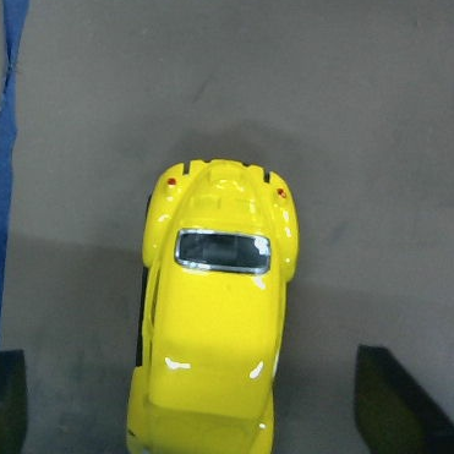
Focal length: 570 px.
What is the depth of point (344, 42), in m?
0.17
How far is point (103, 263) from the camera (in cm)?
19.6
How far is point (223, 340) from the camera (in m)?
0.16
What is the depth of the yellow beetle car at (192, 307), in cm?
16.9
